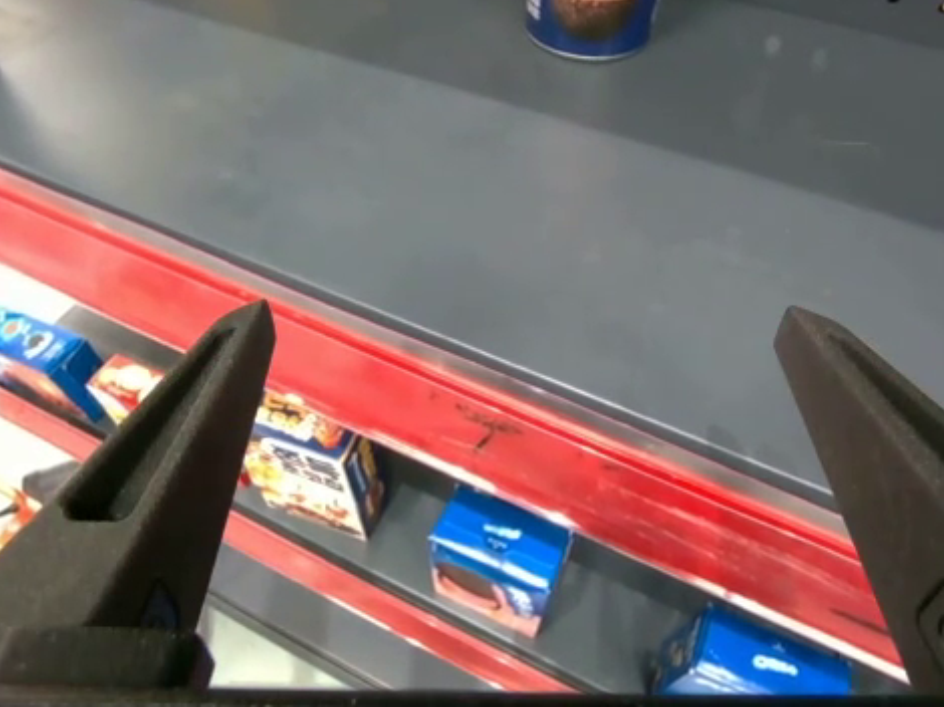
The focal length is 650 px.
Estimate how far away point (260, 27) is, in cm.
37.3
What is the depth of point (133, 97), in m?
0.331
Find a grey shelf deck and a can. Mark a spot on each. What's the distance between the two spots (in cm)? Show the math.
Grey shelf deck: at (569, 215), depth ≈ 29.4 cm
Can: at (591, 21), depth ≈ 34.5 cm
Offset across the image ≈ 11.6 cm
Depth offset = 34.5 - 29.4 = 5.1 cm
Distance = √(offset across the image² + depth offset²) = √(11.6² + 5.1²) = 12.7 cm
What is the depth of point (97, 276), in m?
0.302
